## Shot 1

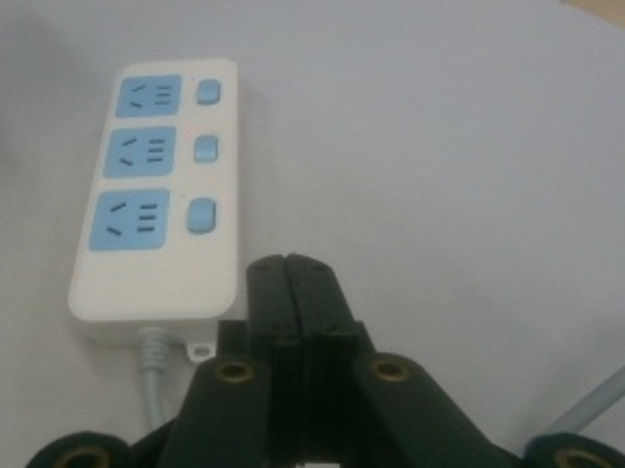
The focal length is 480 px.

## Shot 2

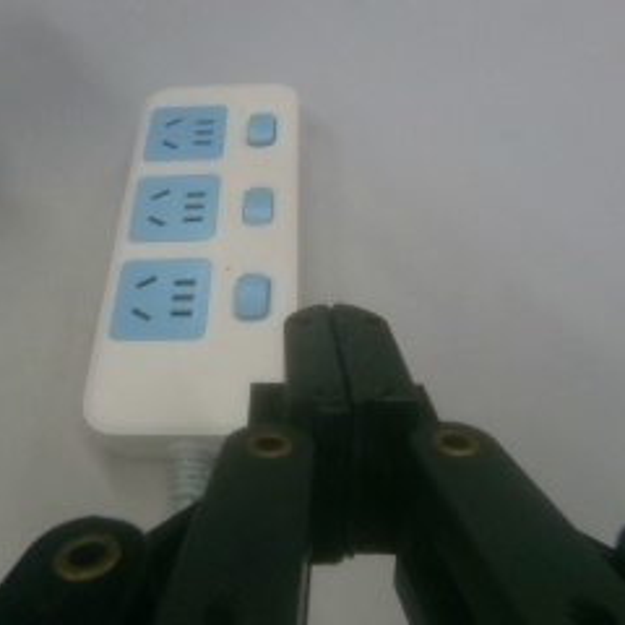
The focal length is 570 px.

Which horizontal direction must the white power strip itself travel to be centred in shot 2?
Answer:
right
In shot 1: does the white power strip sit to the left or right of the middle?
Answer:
left
